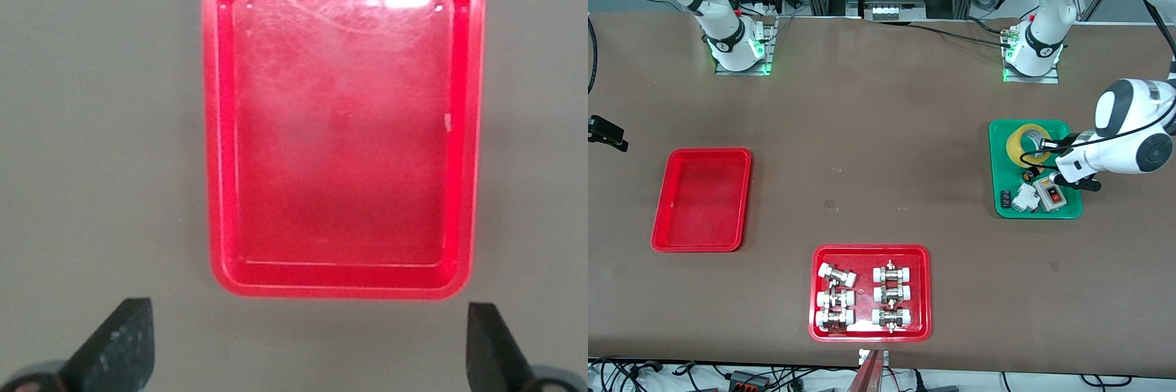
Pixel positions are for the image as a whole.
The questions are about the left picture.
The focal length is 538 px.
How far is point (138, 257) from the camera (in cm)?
57.6
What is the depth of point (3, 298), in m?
0.588
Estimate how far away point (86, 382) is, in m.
0.114
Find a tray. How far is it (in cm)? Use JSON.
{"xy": [340, 131], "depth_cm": 54.7}
